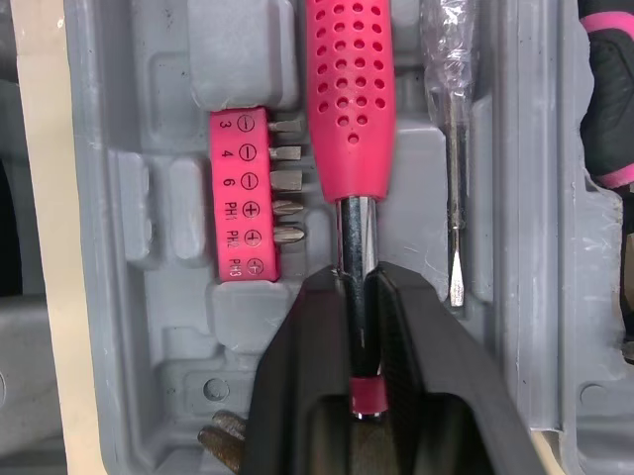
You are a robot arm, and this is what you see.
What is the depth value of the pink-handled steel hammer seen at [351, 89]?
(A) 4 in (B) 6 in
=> (A)
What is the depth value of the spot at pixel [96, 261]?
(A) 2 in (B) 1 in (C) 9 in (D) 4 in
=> (D)
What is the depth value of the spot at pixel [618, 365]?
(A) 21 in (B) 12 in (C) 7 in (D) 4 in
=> (D)
